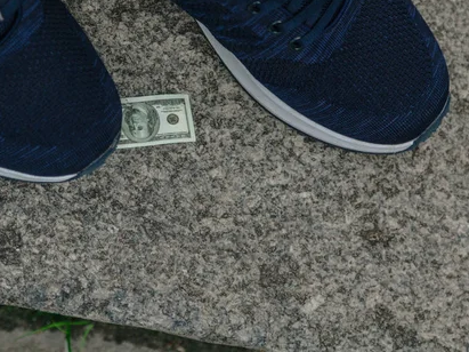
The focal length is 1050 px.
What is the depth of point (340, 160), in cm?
64.1
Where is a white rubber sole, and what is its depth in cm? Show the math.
Location: (290, 111)
Edge pixels: (199, 24), (397, 152)
Apparent size = sqrt((397 - 199)^2 + (152 - 24)^2) = 236 px
Actual size: about 14.1 cm
Distance = focal length * actual size / apparent size = 1050 * 14.1 / 236 = 62.7 cm
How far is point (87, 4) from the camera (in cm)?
64.1
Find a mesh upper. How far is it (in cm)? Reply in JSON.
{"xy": [346, 58], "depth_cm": 59.5}
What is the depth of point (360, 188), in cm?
64.2
